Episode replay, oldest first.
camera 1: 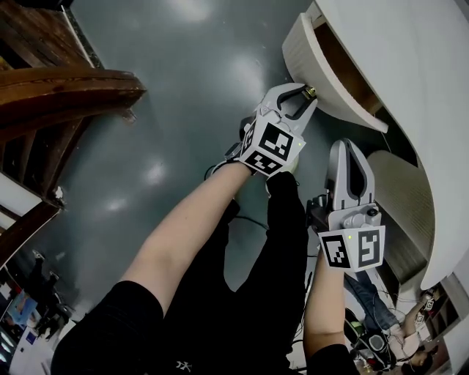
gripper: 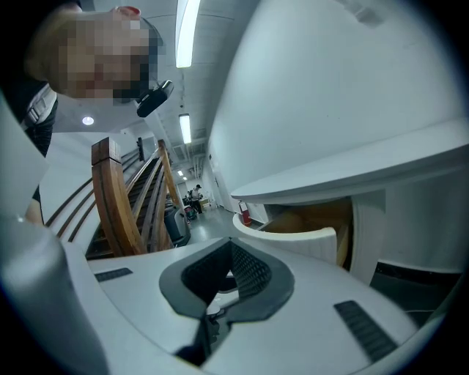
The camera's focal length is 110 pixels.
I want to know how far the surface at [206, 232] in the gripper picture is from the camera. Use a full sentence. The camera sees the surface at [206, 232] in the gripper picture at a depth of 7.5 feet.
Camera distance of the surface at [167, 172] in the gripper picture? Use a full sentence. The surface at [167, 172] in the gripper picture is at a depth of 8.0 feet.
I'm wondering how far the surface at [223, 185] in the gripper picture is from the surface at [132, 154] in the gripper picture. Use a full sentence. The actual distance between the surface at [132, 154] in the gripper picture and the surface at [223, 185] in the gripper picture is close to 12.5 feet.
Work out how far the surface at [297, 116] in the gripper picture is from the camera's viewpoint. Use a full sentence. Seen from the camera, the surface at [297, 116] in the gripper picture lies at a depth of 2.1 feet.
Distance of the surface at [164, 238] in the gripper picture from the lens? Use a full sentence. The estimated depth of the surface at [164, 238] in the gripper picture from the camera is 4.2 feet.
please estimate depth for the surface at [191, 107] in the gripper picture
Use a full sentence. The surface at [191, 107] in the gripper picture lies at roughly 6.7 feet from the camera.
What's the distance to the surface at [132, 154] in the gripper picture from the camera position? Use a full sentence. Along the camera's viewing axis, the surface at [132, 154] in the gripper picture is 10.9 feet out.
